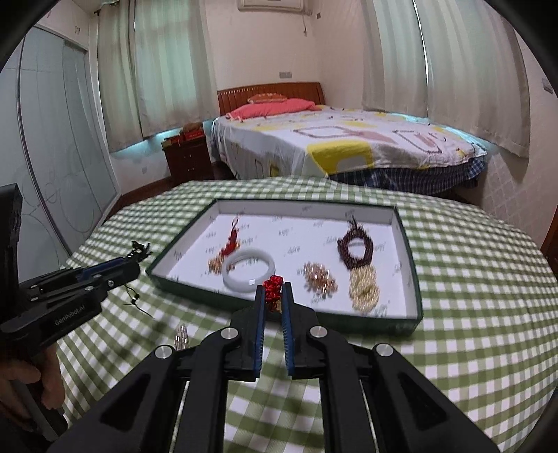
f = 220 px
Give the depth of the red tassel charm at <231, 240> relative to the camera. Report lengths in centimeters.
32.0

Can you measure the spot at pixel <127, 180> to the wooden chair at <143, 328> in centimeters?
Not in view

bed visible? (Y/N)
Y

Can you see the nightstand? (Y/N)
Y

